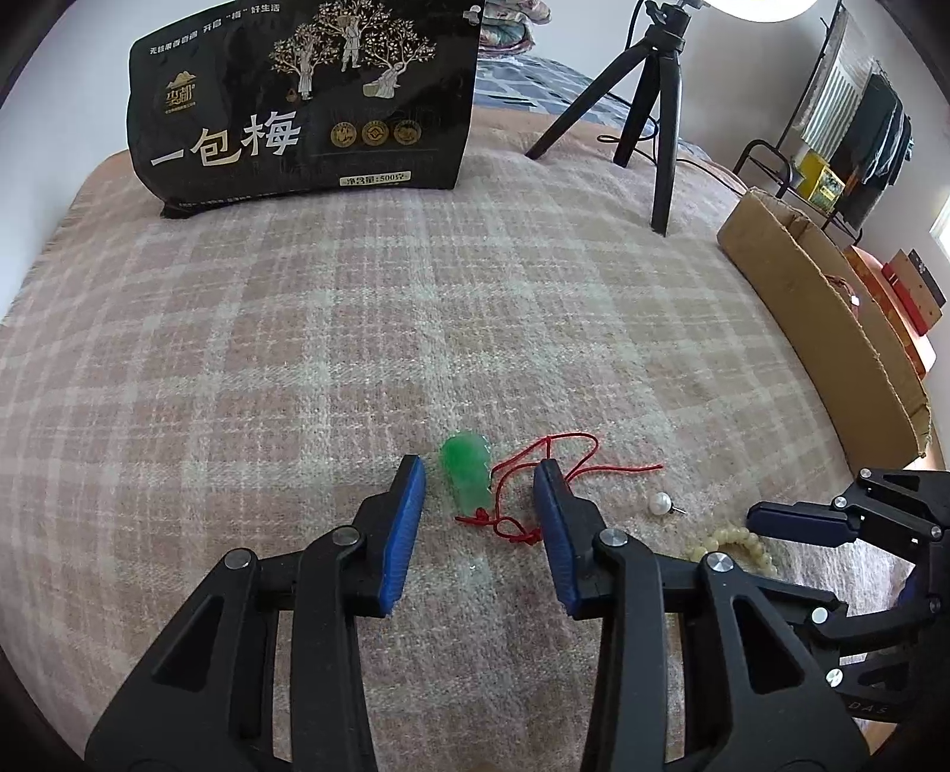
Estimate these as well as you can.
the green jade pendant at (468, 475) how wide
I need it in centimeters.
1.6 centimeters

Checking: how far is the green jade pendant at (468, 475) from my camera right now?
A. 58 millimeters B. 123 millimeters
B

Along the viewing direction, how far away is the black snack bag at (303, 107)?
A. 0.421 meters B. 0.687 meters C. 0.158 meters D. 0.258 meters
C

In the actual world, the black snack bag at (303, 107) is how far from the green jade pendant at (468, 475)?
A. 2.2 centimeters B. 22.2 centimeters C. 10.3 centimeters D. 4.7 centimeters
B

